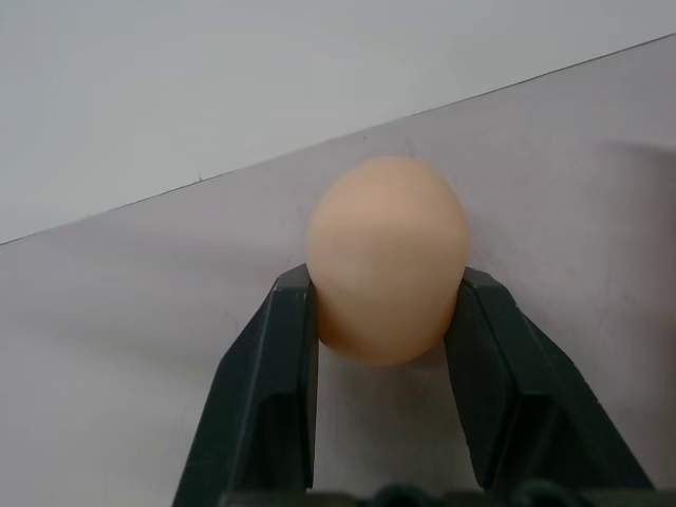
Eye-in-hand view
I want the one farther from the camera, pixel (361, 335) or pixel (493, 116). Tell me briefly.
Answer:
Pixel (493, 116).
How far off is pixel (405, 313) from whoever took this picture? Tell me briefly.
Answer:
Around 8.2 centimeters.
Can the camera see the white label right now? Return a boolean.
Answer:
false
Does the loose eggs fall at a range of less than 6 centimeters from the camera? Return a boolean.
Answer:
false
